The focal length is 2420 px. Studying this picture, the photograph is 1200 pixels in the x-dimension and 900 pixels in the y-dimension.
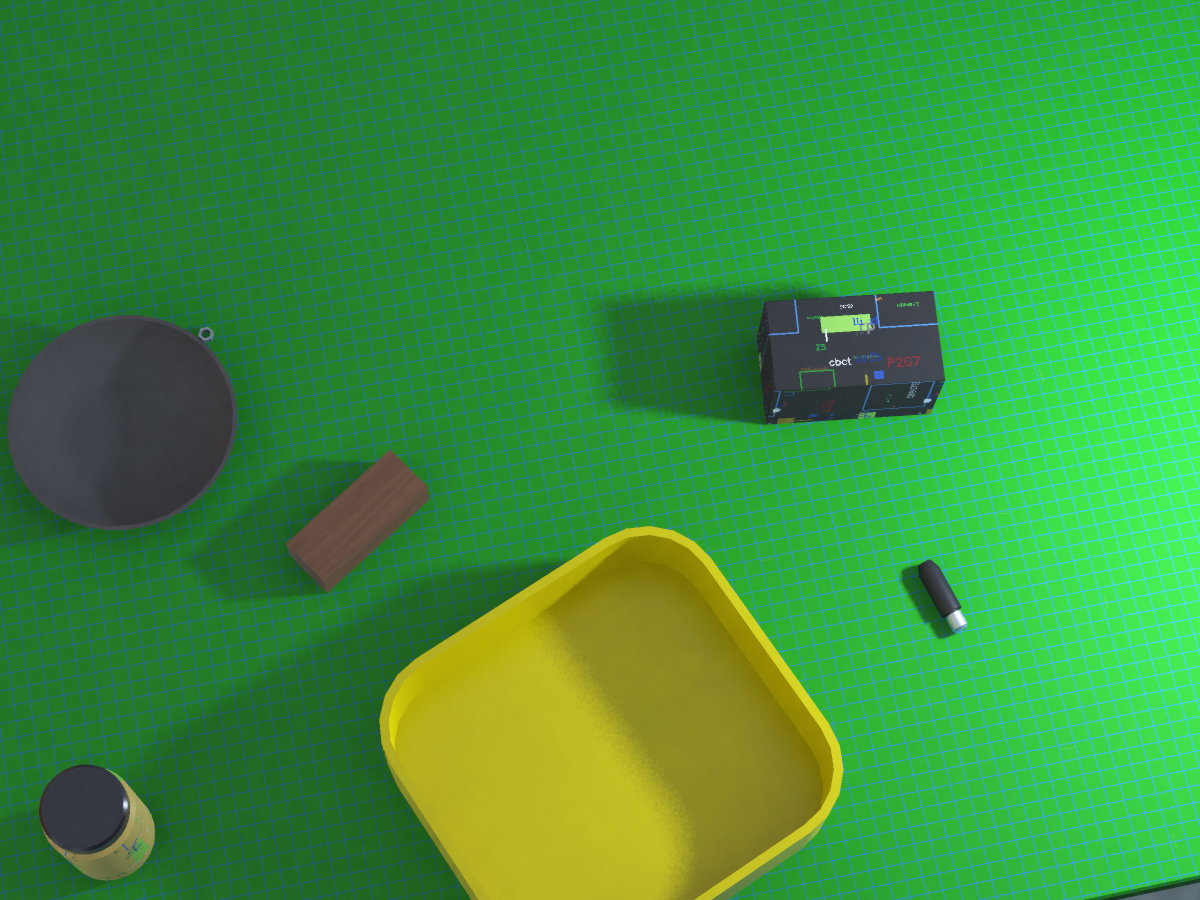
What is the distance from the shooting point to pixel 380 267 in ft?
5.781

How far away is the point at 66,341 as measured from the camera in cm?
170.3

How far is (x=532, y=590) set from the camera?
63.63 inches

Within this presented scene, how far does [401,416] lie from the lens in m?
1.725

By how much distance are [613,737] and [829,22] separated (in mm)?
575

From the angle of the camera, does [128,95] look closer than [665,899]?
No

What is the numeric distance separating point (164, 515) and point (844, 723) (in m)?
0.488

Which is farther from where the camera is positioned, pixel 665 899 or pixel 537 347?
pixel 537 347

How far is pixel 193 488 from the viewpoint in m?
1.685

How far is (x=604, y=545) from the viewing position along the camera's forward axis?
162.7 centimetres

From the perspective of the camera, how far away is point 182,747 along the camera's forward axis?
1644 millimetres

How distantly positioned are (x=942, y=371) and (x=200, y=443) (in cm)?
52.1

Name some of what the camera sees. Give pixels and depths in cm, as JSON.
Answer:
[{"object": "block", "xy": [358, 521], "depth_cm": 166.8}, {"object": "plug", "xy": [942, 595], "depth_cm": 167.4}]

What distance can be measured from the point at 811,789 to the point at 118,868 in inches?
18.22

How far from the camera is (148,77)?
1.808m

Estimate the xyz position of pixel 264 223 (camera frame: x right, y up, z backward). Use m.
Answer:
(-0.245, 0.165, -1.771)

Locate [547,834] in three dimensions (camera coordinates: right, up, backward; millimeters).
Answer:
(-35, -258, -1627)
